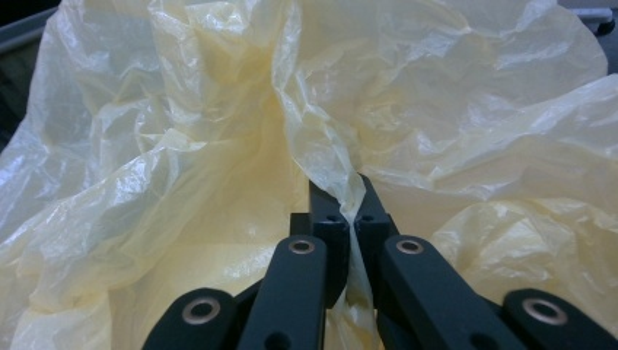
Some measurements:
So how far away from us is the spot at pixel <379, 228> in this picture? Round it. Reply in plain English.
By my estimate, the spot at pixel <379, 228> is 8 centimetres from the camera.
